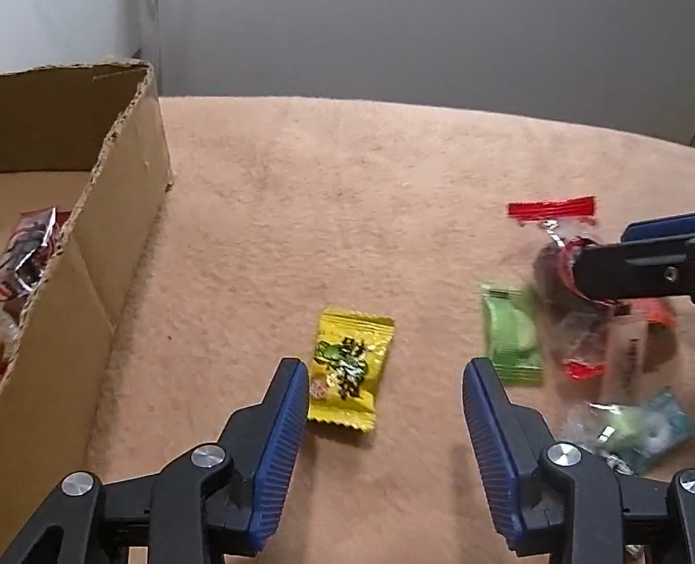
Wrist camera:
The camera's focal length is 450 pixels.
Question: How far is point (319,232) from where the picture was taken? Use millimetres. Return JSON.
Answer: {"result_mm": 201}

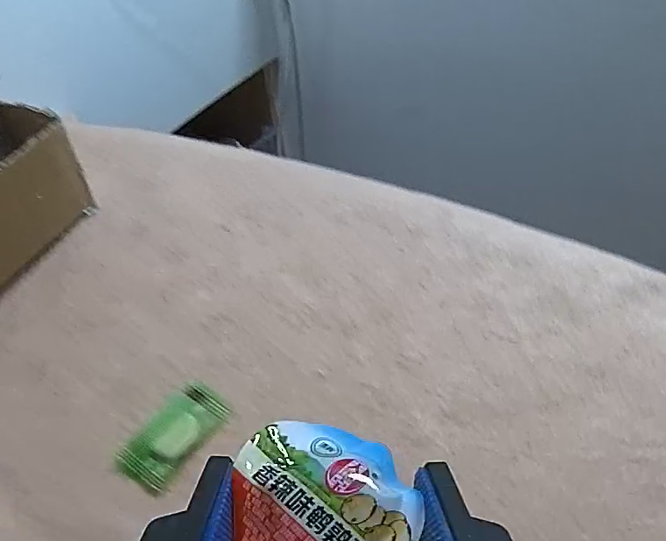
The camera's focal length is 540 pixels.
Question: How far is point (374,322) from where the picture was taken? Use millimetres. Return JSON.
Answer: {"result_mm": 223}

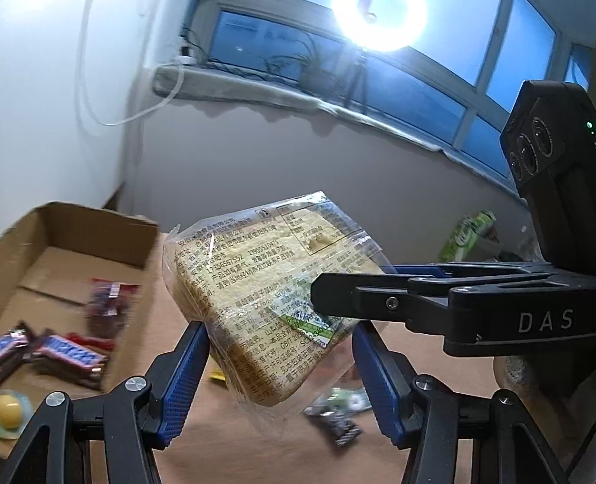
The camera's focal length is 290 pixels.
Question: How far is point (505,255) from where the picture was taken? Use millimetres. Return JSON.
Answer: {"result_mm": 1000}

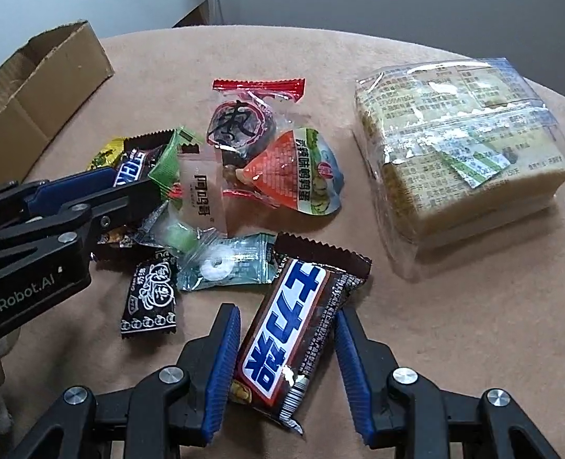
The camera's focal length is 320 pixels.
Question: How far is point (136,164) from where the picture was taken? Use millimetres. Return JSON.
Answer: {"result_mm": 164}

